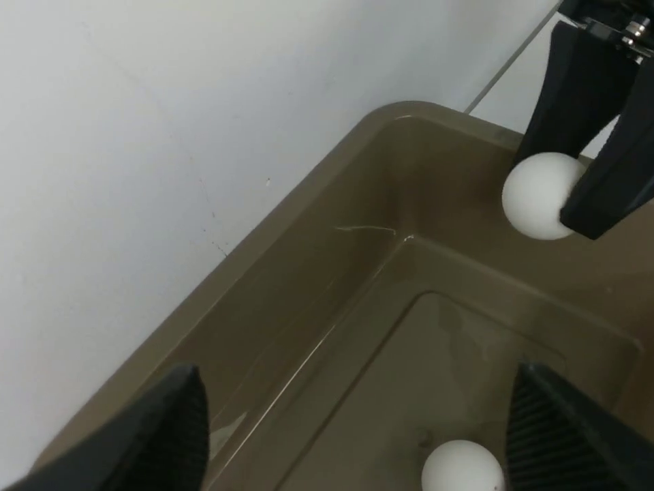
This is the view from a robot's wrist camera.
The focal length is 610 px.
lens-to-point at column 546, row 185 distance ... 0.265 metres.
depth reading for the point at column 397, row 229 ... 0.421 metres.
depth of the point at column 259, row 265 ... 0.297 metres.
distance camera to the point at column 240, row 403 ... 0.327 metres.
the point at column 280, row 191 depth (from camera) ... 0.294 metres.
